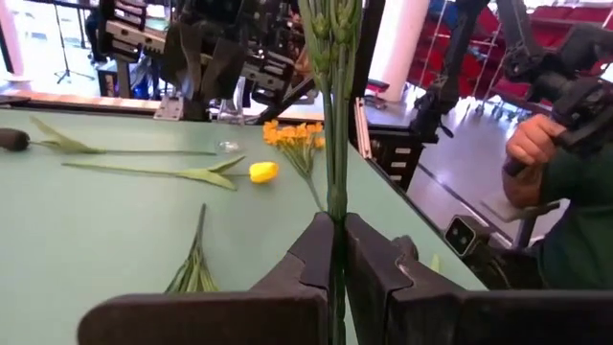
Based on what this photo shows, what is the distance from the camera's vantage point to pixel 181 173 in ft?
1.637

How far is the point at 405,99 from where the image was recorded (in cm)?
470.6

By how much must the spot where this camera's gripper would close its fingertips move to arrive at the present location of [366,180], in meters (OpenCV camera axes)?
(0.098, -0.009, 0.485)

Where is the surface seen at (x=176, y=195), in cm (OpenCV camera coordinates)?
(-19.4, 3.0, 45.1)

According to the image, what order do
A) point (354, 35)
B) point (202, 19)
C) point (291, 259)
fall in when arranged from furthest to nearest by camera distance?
1. point (202, 19)
2. point (354, 35)
3. point (291, 259)

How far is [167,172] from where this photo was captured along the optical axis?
0.496 m

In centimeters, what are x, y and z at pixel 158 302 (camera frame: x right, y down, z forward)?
(-1.7, 1.4, 3.5)

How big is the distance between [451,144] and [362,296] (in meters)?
3.989

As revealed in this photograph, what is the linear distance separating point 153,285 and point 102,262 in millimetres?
67

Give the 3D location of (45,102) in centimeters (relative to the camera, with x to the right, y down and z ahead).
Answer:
(-53.9, -15.0, 62.6)

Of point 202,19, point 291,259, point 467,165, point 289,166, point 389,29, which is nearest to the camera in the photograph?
point 291,259

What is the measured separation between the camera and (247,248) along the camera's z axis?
0.383 m

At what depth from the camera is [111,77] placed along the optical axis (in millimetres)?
2248

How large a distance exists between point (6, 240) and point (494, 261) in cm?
57.3

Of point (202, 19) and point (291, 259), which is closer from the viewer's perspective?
point (291, 259)

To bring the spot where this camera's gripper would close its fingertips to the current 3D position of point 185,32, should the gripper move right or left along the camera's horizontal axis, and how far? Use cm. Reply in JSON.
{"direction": "left", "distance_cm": 12.1}

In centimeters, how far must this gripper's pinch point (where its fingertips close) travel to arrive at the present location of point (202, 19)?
26.9

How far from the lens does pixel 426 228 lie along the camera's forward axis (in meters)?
0.483

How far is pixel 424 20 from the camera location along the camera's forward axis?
439.1 cm

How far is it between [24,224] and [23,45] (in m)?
3.755

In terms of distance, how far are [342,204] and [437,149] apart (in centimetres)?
358.9

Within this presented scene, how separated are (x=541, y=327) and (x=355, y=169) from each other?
600 millimetres

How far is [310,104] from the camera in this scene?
83.9 cm

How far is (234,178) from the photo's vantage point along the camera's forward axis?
0.521 meters

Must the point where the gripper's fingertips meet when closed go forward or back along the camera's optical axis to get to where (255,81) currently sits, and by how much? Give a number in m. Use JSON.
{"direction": "forward", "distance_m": 0.226}

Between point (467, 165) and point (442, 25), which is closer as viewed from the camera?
point (467, 165)

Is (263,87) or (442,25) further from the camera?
(442,25)
